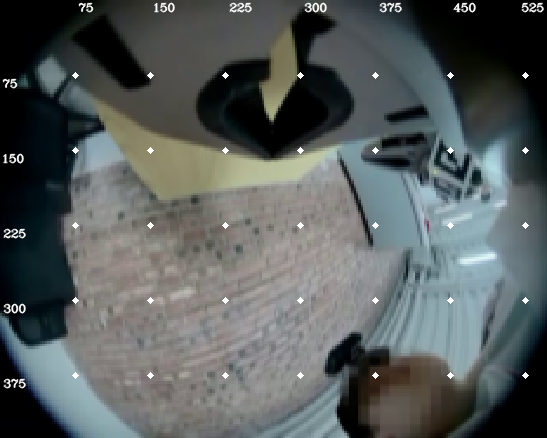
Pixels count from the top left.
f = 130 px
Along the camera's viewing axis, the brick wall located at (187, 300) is 463mm out.
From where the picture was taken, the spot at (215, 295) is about 525mm away.
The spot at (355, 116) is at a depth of 40mm.
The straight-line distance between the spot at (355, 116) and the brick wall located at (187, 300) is 707mm.
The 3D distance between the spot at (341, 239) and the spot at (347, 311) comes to 643mm.
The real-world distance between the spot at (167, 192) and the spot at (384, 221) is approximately 1621mm.
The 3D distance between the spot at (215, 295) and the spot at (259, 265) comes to 262mm.
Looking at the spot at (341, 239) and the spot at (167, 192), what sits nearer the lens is the spot at (167, 192).
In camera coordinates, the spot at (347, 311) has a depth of 882mm.
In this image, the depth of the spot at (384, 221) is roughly 1043mm.
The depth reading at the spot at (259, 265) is 657mm.
